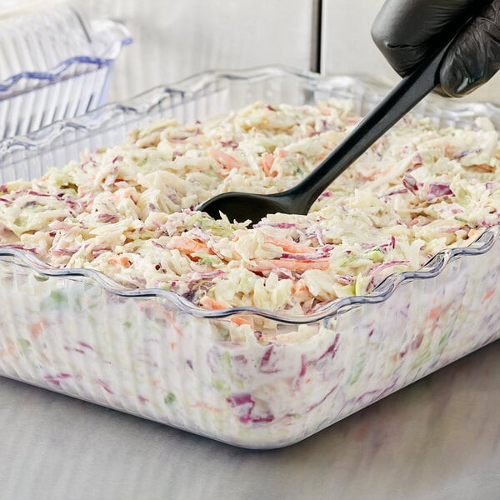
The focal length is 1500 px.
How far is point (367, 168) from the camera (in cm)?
98.3
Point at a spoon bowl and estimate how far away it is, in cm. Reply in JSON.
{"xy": [247, 206], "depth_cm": 90.8}
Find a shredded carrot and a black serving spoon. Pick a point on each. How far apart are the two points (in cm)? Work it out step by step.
Shredded carrot: at (290, 264), depth ≈ 81.0 cm
Black serving spoon: at (342, 152), depth ≈ 91.4 cm
Offset across the image ≈ 7.6 cm
Depth offset = 91.4 − 81.0 = 10.4 cm
Straight-line distance = √(offset across the image² + depth offset²) = √(7.6² + 10.4²) = 12.9 cm
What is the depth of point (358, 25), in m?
1.138
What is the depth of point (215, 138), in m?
1.026
